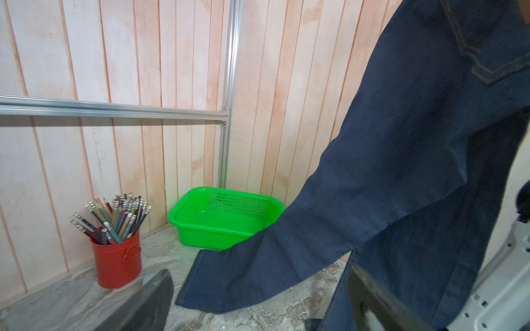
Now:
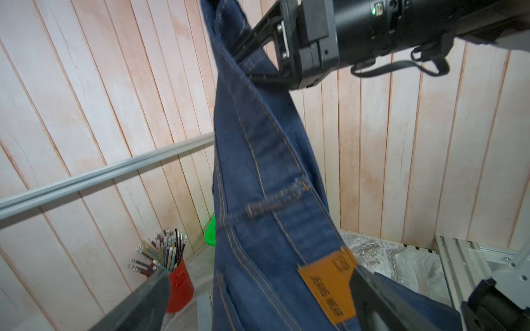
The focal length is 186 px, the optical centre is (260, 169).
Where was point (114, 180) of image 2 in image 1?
[81, 120]
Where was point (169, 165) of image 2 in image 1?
[149, 127]
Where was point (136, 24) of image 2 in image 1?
out of view
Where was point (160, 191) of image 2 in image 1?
[131, 152]
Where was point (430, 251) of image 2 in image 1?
hidden
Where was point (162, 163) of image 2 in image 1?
[143, 123]
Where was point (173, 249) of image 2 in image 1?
[132, 216]
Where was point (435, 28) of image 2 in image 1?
moved
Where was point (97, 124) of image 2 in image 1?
[80, 51]
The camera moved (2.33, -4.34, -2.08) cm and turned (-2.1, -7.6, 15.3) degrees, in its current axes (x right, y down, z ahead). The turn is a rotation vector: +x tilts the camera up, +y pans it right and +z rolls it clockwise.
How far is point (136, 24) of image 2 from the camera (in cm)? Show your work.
Same point in image 1: out of view, so can't triangulate
Depth ~ 51.3 cm
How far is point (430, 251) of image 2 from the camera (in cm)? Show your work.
Same point in image 1: hidden, so can't triangulate
Depth ~ 54.2 cm
